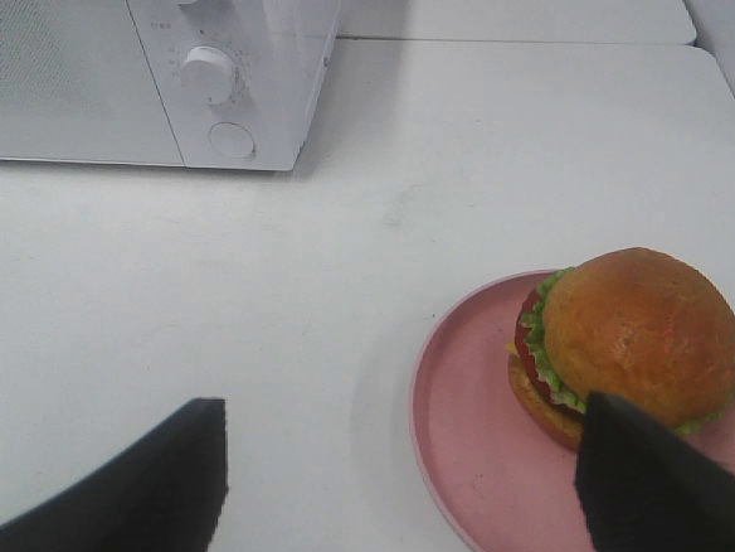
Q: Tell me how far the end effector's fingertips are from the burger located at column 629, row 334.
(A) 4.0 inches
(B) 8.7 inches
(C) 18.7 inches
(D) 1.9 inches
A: B
